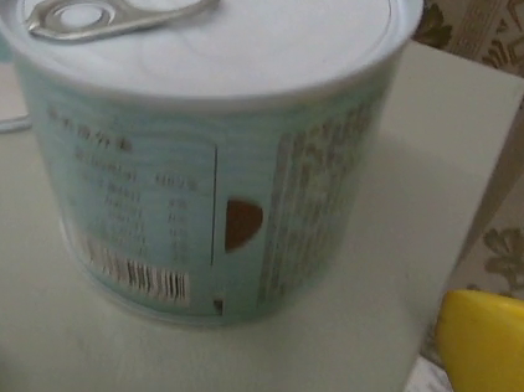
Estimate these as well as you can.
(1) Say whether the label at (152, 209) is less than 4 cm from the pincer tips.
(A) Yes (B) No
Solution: A
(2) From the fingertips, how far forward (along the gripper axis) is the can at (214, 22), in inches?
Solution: 0.3 in
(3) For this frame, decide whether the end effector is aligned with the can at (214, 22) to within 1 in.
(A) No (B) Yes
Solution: A
